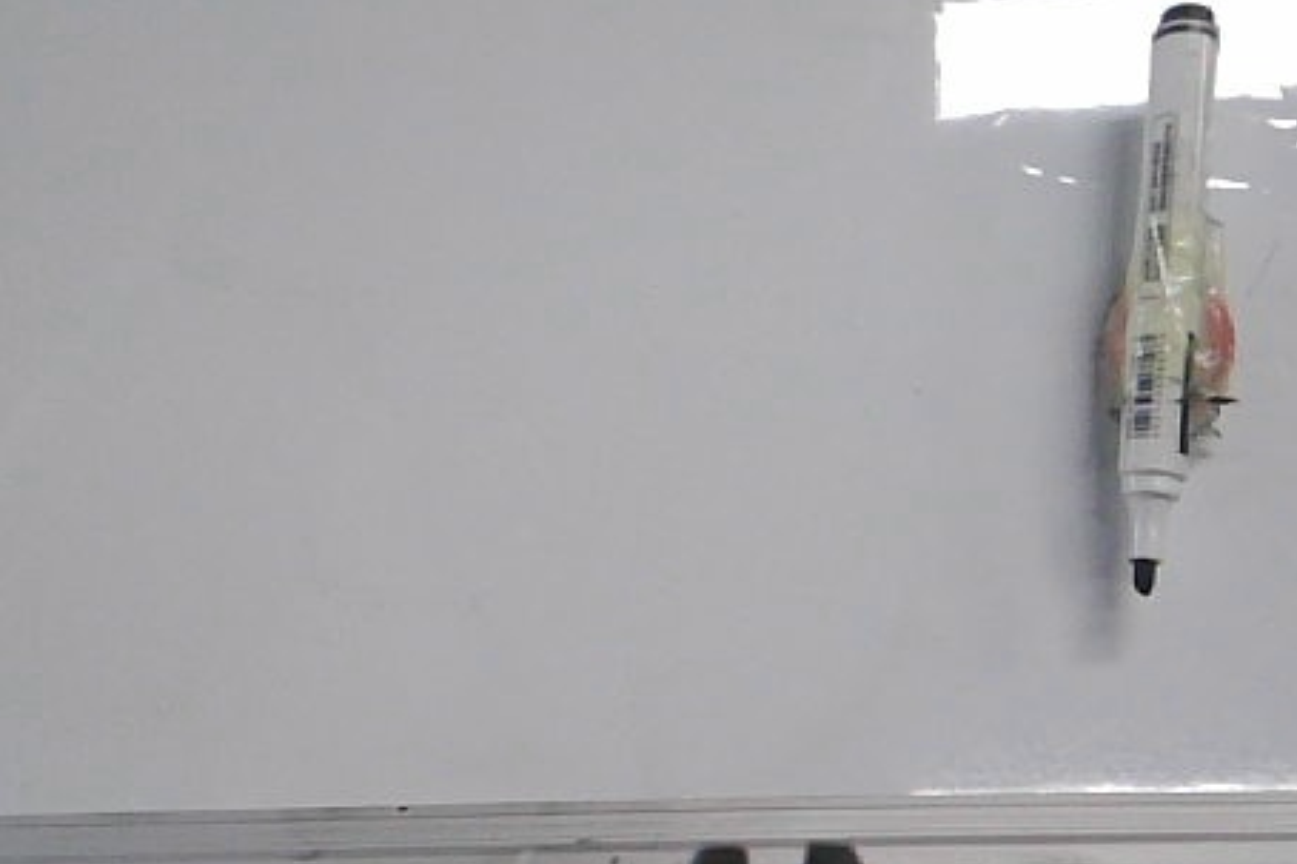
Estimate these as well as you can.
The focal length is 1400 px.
- how long the white marker is? No need to be exact. Use a full sentence.
- The estimate for the length of the white marker is 0.13 m.
- Tell me how far into the scene the whiteboard sits, measured from the camera. No need to be exact. Use a full sentence.
- From the viewpoint of this photo, the whiteboard is 0.34 m away.
